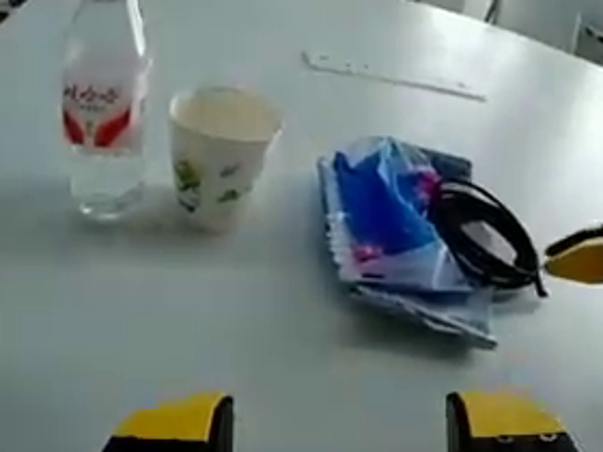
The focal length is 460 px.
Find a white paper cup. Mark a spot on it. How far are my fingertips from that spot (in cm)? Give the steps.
Where the fingertips would meet: pixel (332, 374), depth ≈ 12.4 cm
White paper cup: pixel (214, 171), depth ≈ 26.9 cm
Ahead = object depth - fingertip depth = 26.9 - 12.4 = 14.5 cm
Right of the fingertips ≈ -7.4 cm
Down from the fingertips ≈ -6.8 cm
Distance = sqrt(ahead^2 + right^2 + down^2) = sqrt(14.5^2 + (-7.4)^2 + (-6.8)^2) = 17.6 cm
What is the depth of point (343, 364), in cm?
25.1
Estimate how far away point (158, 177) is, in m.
0.329
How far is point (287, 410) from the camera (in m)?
0.218
